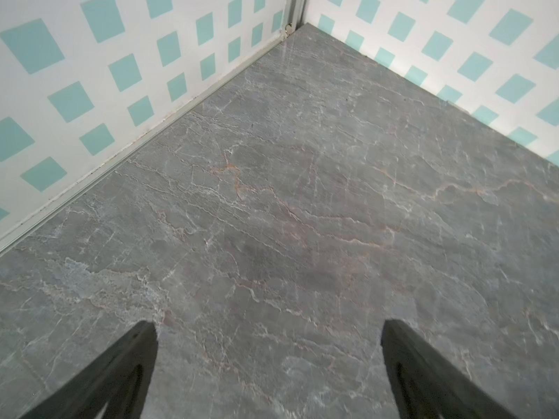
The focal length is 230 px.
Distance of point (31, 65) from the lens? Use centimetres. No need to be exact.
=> I'd estimate 17 cm.
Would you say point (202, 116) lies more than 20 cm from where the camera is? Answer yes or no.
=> Yes.
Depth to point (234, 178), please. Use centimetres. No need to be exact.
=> Depth: 25 cm.
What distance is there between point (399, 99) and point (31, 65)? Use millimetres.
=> Around 422 mm.
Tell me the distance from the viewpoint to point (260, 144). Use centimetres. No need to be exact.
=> Looks like 28 cm.
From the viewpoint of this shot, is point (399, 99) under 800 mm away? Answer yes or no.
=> Yes.
